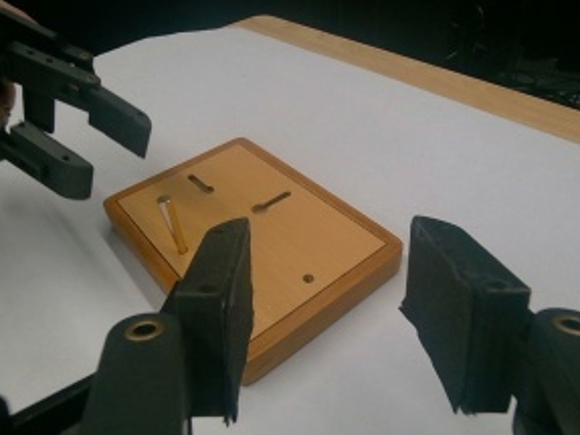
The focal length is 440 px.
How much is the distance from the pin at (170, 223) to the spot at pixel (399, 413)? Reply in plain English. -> Roughly 6.5 in in a straight line.
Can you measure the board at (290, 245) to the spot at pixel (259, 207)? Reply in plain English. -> Roughly 1.6 in.
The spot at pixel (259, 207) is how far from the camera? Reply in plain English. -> Looks like 11.3 in.
